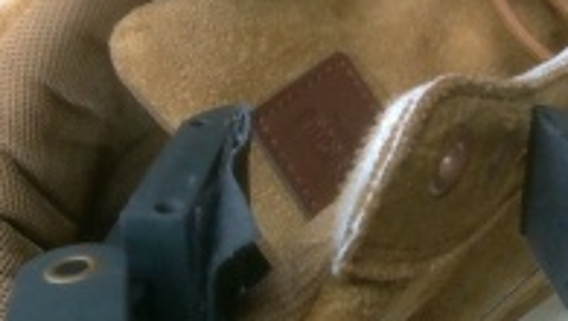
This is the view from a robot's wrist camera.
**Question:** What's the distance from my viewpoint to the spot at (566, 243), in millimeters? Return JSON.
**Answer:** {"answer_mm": 84}

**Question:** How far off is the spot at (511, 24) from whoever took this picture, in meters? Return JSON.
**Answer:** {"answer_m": 0.138}

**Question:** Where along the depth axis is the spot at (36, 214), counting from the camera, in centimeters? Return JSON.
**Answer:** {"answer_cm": 12.5}

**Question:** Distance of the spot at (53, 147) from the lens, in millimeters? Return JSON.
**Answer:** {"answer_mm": 126}

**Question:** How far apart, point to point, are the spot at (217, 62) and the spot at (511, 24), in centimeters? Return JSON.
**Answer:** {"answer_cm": 6.7}

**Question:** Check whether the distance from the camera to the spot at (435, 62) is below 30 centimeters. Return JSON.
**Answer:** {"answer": true}

